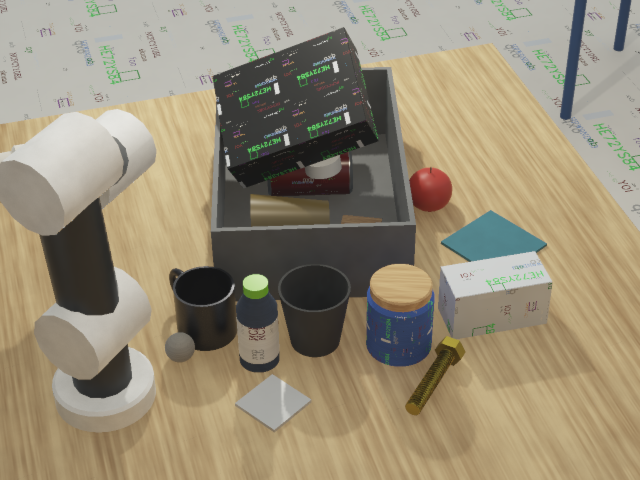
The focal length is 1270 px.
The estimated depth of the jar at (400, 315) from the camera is one hundred fifty-three centimetres.
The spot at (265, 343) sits one hundred fifty-five centimetres from the camera.
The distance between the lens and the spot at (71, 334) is one hundred forty-two centimetres.
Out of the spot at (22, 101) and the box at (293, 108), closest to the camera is the box at (293, 108).
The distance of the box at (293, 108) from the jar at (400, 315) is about thirty-seven centimetres.
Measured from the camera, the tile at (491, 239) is one hundred seventy-seven centimetres away.
